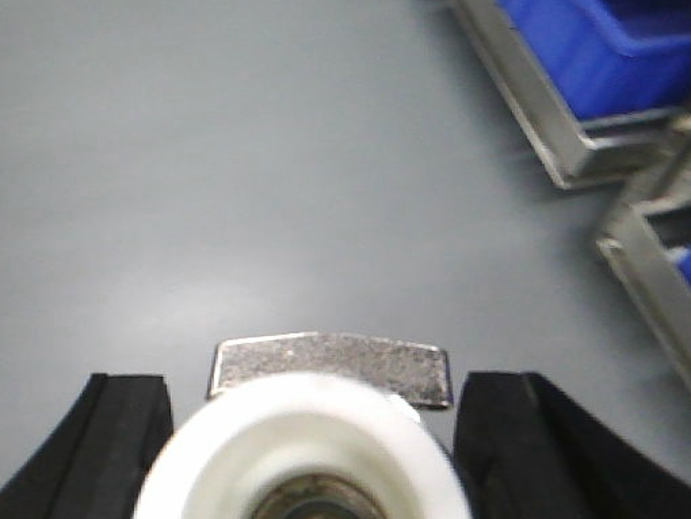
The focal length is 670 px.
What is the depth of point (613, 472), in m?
0.089
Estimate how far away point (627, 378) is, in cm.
124.5
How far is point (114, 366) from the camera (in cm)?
122.9
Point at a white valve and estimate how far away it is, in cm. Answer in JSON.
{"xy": [300, 479], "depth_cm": 11.2}
